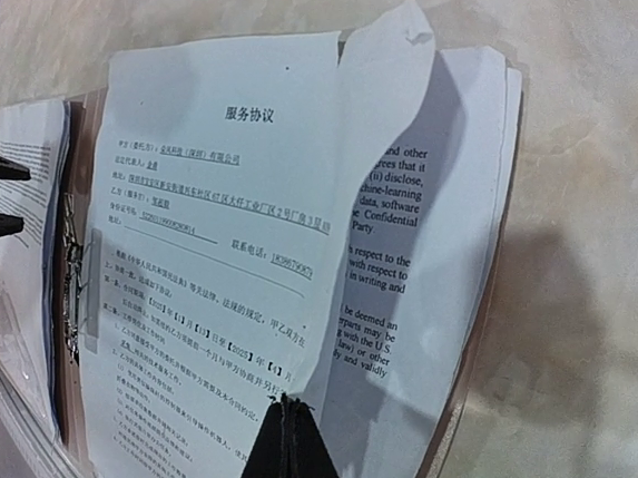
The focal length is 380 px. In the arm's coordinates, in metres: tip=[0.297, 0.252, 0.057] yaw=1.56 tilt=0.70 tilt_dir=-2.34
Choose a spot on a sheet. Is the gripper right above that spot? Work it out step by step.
Sheet: pixel (238, 146)
Going straight down, the gripper lands at: (350, 368)
Gap right in the image ~ -0.051 m
Gap up in the image ~ 0.088 m
Image right, in the arm's axes = (cos(yaw), sin(yaw)) = (cos(1.56), sin(1.56)) = (0.011, 1.000)
Image up, in the arm's axes = (-sin(yaw), cos(yaw)) = (-1.000, 0.011)
Move = gap right * image right + gap up * image up = -0.051 * (0.011, 1.000) + 0.088 * (-1.000, 0.011) = (-0.089, -0.050) m
Goal = tip + move = (0.297, 0.252) + (-0.089, -0.050) = (0.208, 0.202) m
Length of the move = sqrt((-0.089)**2 + (-0.050)**2) = 0.102 m
Lined up (within 0.02 m)? 0.102 >= 0.02, so no
